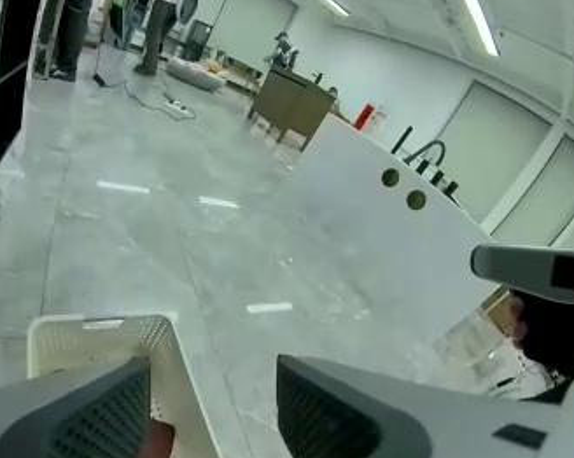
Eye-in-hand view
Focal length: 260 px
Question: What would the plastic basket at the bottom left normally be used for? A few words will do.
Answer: Holding or carrying items

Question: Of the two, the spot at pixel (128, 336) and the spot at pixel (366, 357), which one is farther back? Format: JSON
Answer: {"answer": "spot at pixel (366, 357)"}

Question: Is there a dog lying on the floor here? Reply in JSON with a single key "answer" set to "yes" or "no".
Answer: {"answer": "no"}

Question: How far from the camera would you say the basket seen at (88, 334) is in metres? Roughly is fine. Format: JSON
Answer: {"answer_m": 0.3}

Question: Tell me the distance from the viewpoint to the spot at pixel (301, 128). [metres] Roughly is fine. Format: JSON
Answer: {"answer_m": 3.1}

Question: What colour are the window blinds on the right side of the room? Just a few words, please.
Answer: Pale greyish green

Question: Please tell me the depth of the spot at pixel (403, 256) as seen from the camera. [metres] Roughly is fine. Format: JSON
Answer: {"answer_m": 1.5}

